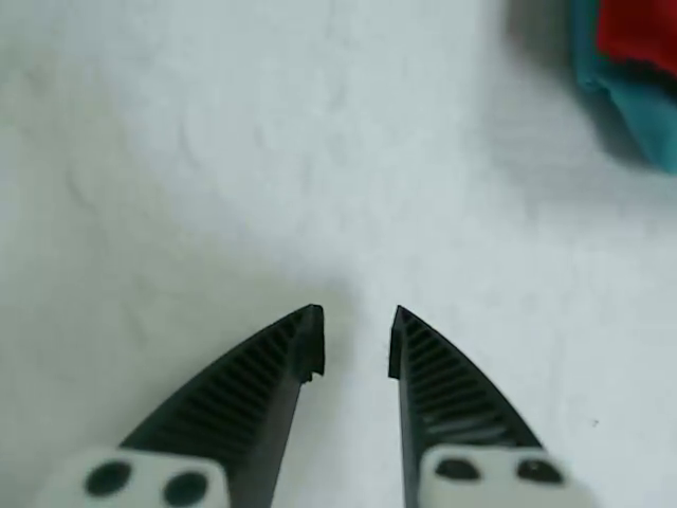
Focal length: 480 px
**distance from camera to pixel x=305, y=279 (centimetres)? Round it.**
14 cm

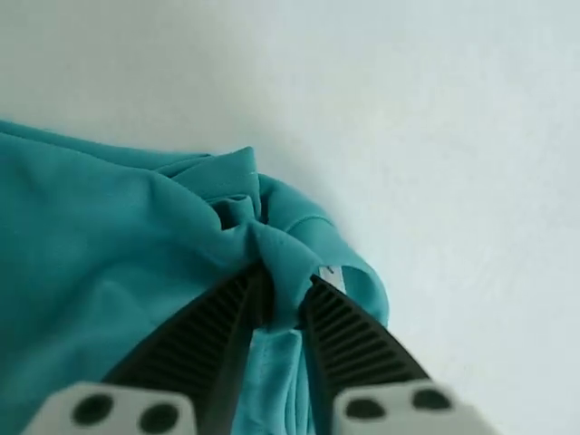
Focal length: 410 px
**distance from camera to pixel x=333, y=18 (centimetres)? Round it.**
16 cm

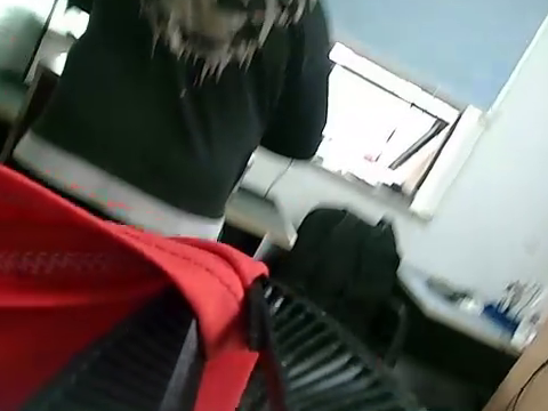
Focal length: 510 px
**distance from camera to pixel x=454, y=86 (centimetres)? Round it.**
221 cm

